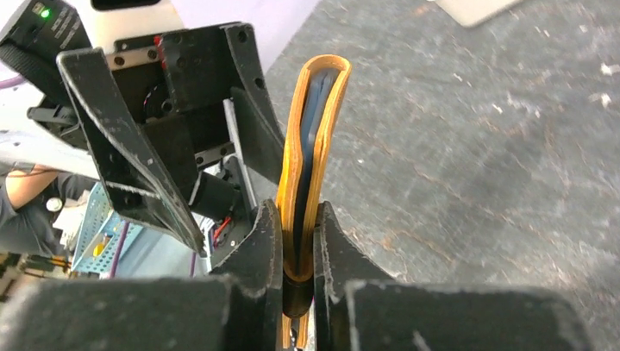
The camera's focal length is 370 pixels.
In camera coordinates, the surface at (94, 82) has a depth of 7 inches.
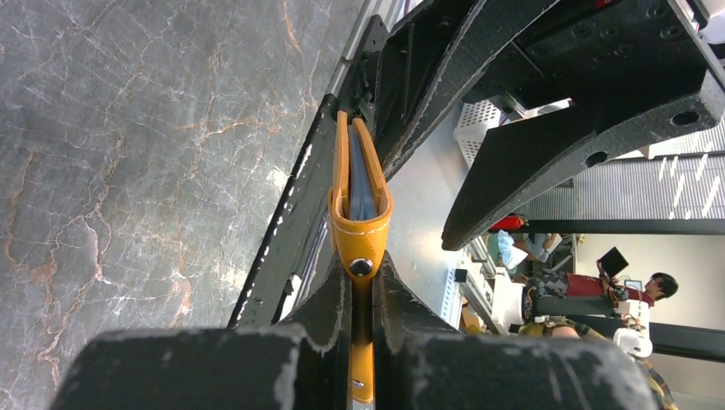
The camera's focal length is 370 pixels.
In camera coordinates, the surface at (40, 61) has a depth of 8 inches.
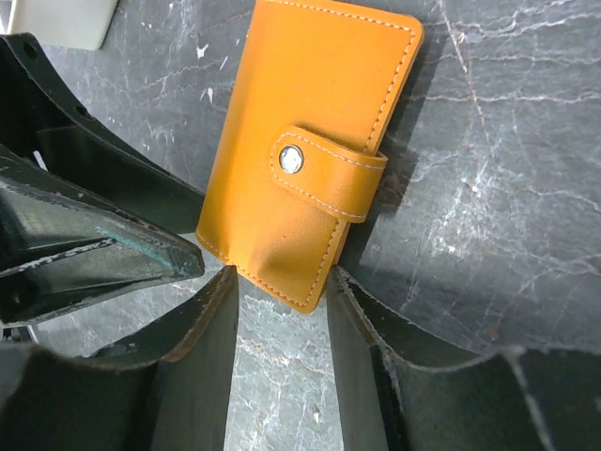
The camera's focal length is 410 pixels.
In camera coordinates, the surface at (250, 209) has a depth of 6 inches.
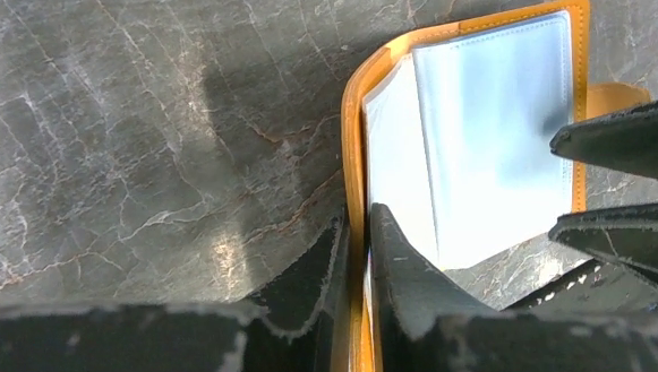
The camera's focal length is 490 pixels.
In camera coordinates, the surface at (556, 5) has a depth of 7 inches.
